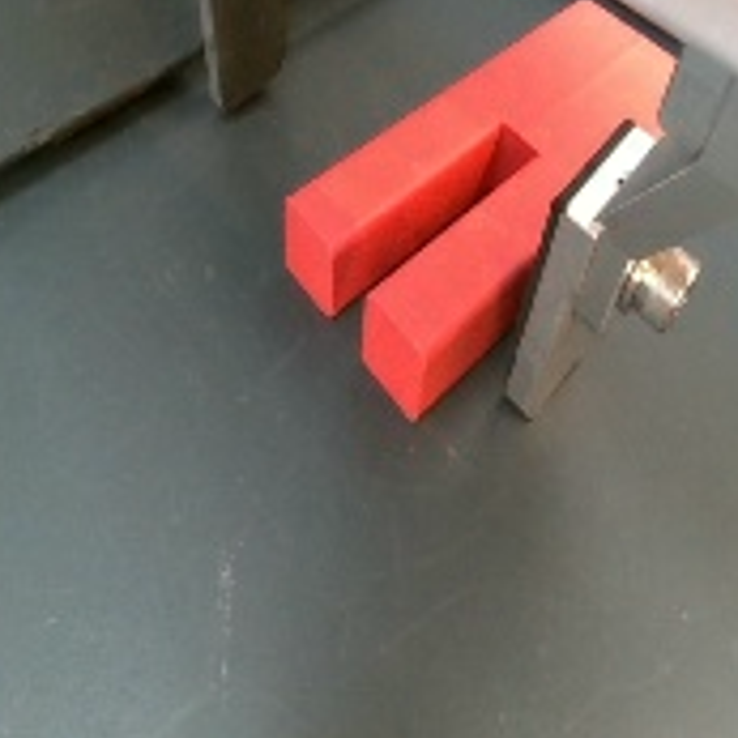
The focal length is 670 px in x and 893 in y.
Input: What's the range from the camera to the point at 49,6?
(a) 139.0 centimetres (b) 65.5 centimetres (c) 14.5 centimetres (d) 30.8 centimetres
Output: c
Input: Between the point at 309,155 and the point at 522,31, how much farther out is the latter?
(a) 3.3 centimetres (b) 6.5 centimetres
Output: a
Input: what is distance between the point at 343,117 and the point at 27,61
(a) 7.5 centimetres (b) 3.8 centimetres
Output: a
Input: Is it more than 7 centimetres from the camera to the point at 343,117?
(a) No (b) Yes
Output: b
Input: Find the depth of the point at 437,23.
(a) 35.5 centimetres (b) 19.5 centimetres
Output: b
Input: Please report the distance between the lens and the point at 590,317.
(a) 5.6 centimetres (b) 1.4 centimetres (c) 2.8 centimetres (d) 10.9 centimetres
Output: d
